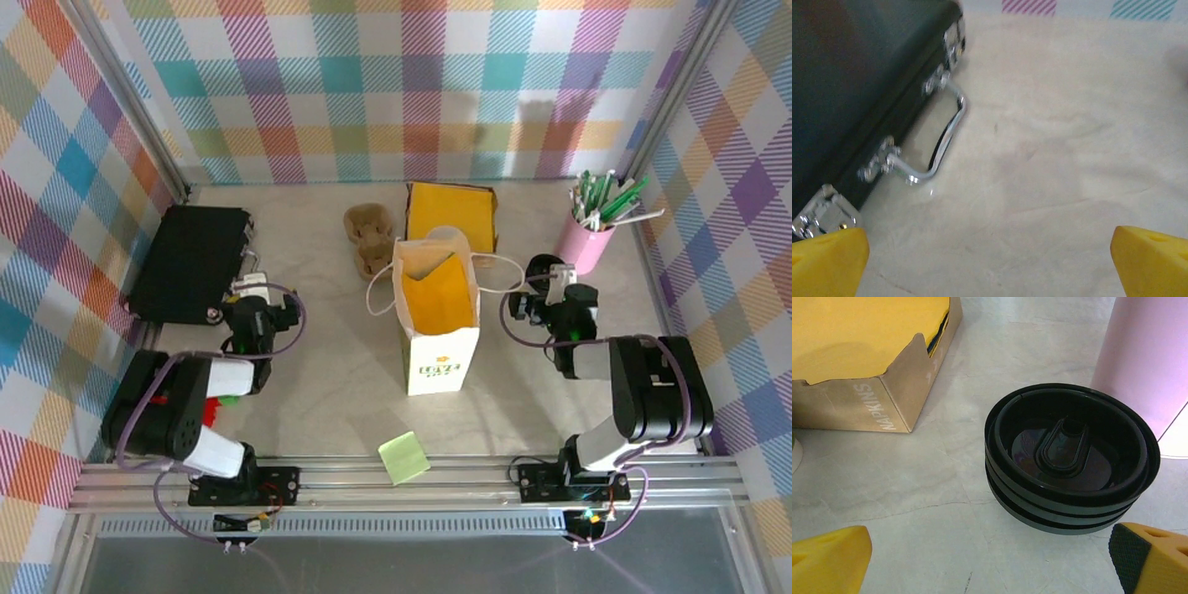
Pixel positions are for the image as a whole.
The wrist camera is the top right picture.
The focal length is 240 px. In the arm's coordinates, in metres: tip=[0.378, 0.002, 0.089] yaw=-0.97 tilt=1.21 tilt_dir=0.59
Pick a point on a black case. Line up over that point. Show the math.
Black case: pixel (848, 92)
Going straight down, the gripper lands at: (987, 286)
Error right in the picture ≈ -0.089 m
Error up in the picture ≈ 0.096 m
Picture right, in the arm's axes = (cos(yaw), sin(yaw)) = (cos(-0.97), sin(-0.97)) = (0.565, -0.825)
Picture up, in the arm's axes = (-sin(yaw), cos(yaw)) = (0.825, 0.565)
Move = error right × picture right + error up × picture up = -0.089 × (0.565, -0.825) + 0.096 × (0.825, 0.565) = (0.029, 0.128) m
Target = tip + move = (0.378, 0.002) + (0.029, 0.128) = (0.407, 0.130) m
Distance to move = √(0.029² + 0.128²) = 0.131 m
Already lined up (within 0.02 m)? 0.131 ≥ 0.02, so no
